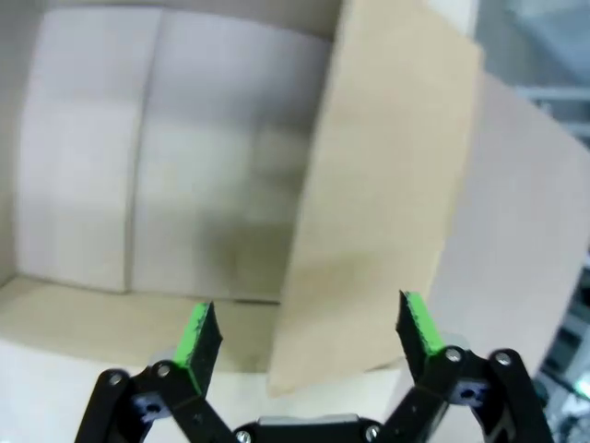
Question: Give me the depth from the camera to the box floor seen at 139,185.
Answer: 25.9cm

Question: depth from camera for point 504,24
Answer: 120.9cm

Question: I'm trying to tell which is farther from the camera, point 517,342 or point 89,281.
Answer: point 517,342

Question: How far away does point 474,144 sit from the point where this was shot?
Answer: 32.4cm

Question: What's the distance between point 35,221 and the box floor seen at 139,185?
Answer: 11.1cm

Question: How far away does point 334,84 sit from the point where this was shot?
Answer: 13.8cm

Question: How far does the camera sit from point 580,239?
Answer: 42.2cm

